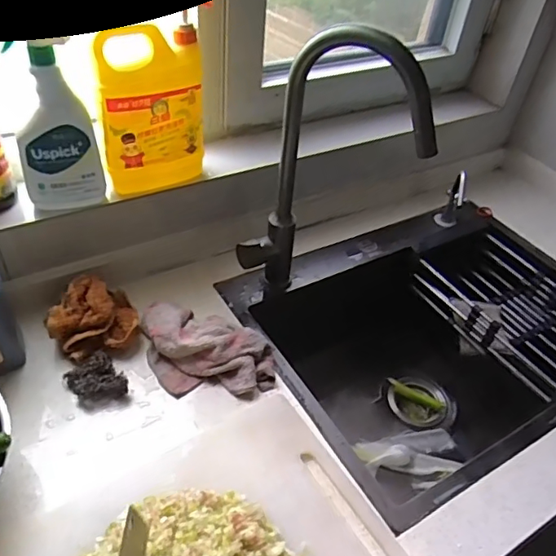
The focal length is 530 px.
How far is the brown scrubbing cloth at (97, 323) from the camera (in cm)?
75.5
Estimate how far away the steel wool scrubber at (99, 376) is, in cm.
70.4
